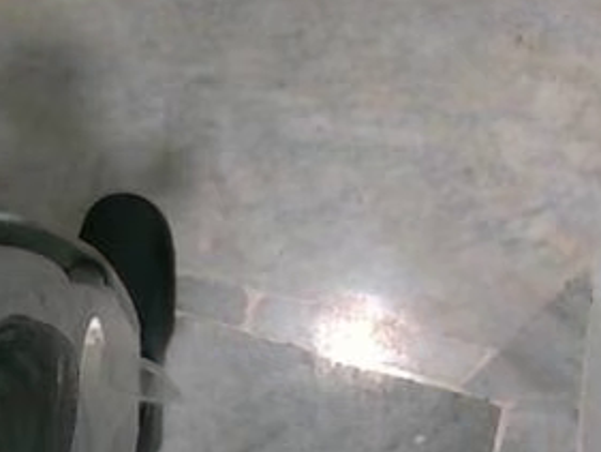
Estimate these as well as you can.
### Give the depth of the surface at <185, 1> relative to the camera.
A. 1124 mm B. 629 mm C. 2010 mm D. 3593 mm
B

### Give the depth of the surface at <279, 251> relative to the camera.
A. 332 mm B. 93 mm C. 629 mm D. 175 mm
C

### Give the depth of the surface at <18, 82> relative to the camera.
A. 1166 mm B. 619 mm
B

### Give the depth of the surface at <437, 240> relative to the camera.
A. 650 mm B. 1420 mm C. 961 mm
A

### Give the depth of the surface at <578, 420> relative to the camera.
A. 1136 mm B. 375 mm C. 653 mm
C

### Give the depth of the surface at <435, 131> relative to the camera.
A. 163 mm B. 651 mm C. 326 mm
B

